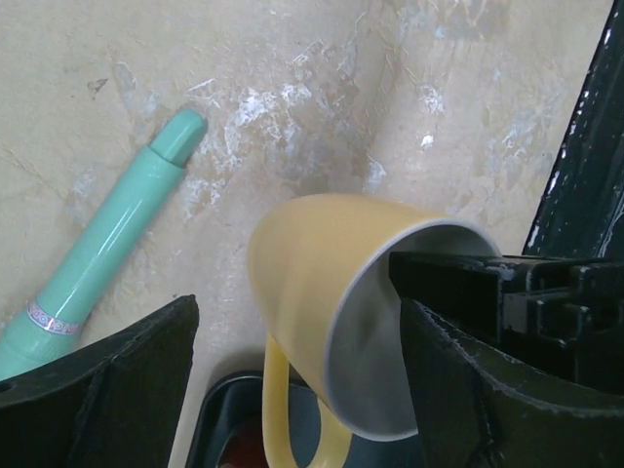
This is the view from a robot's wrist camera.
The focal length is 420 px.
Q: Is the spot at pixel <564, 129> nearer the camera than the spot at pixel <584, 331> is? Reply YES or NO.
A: NO
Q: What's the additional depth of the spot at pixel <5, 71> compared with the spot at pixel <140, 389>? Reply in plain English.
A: Roughly 0.185m.
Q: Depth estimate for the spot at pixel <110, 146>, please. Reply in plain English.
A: 0.299m from the camera.
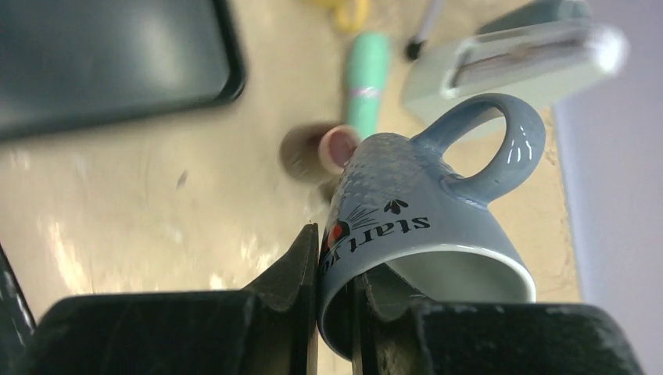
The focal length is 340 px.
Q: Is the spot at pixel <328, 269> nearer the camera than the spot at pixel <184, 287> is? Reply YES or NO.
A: YES
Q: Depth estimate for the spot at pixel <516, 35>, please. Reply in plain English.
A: 0.335m from the camera.
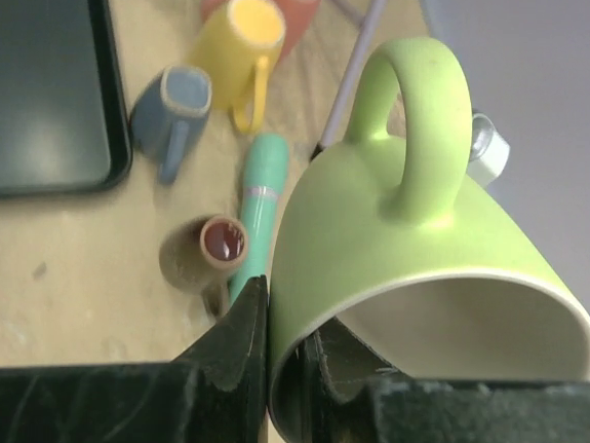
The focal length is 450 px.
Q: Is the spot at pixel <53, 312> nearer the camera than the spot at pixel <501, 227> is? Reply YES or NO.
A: NO
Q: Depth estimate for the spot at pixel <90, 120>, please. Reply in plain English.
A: 0.407m from the camera.
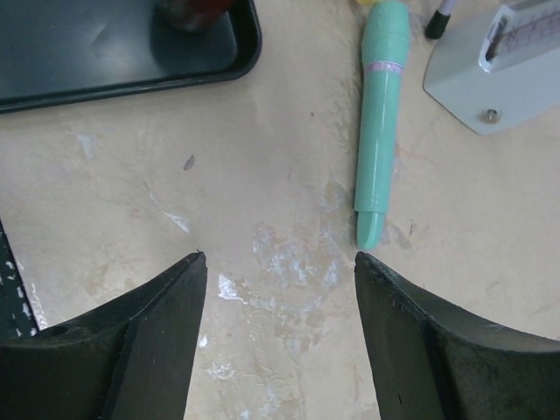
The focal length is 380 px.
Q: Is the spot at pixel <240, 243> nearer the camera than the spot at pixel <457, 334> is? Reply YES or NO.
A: NO
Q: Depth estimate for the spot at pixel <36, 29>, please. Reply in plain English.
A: 0.283m from the camera.
